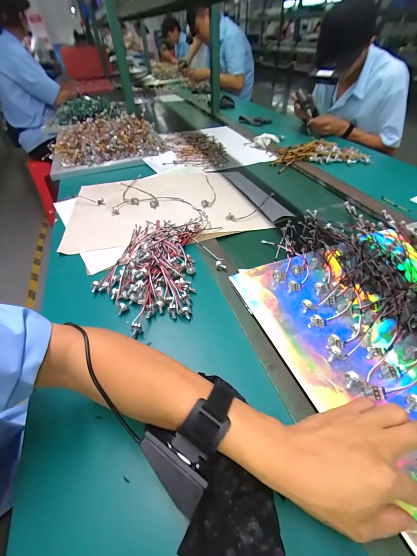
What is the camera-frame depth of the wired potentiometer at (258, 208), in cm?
66.9
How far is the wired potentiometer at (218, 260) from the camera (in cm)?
53.1
